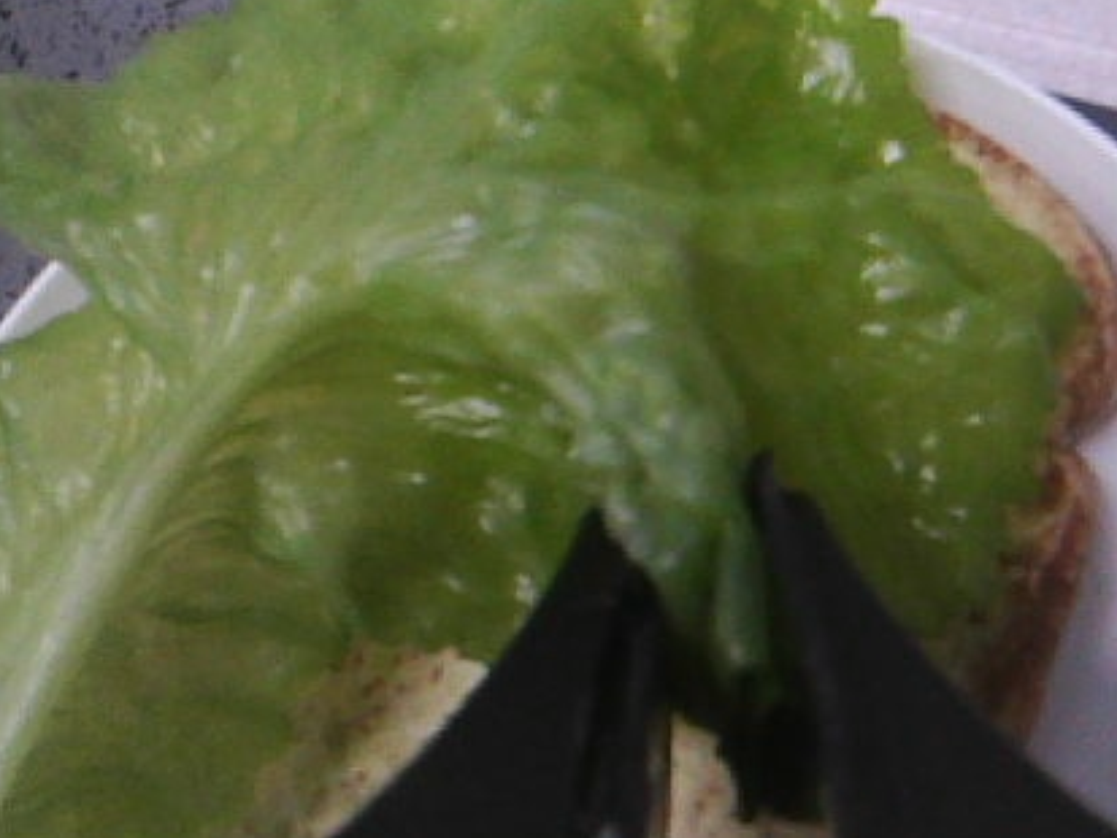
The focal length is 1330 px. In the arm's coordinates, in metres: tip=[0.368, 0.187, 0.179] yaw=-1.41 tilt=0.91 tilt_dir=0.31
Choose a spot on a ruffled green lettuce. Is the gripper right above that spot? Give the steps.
Ruffled green lettuce: pixel (496, 244)
Going straight down, the gripper lands at: (713, 604)
Error right in the picture ≈ -0.016 m
Error up in the picture ≈ 0.030 m
Picture right, in the arm's axes = (cos(yaw), sin(yaw)) = (cos(-1.41), sin(-1.41)) = (0.160, -0.987)
Picture up, in the arm's axes = (-sin(yaw), cos(yaw)) = (0.987, 0.160)
Move = error right * picture right + error up * picture up = -0.016 * (0.160, -0.987) + 0.030 * (0.987, 0.160) = (0.027, 0.021) m
Target = tip + move = (0.368, 0.187) + (0.027, 0.021) = (0.395, 0.208) m
Length of the move = sqrt(0.027^2 + 0.021^2) = 0.034 m
Lined up (within 0.02 m)? 0.034 >= 0.02, so no
